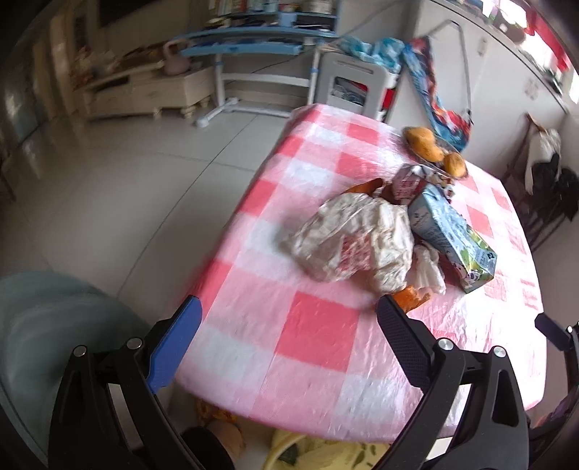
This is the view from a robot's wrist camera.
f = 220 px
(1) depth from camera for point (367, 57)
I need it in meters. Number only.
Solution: 0.741
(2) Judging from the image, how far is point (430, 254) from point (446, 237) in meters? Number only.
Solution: 0.028
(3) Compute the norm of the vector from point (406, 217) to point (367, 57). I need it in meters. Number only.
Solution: 1.017
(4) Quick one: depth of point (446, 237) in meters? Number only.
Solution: 0.171
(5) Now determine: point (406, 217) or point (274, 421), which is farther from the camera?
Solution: point (406, 217)
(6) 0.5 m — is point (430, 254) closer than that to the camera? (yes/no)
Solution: Yes.
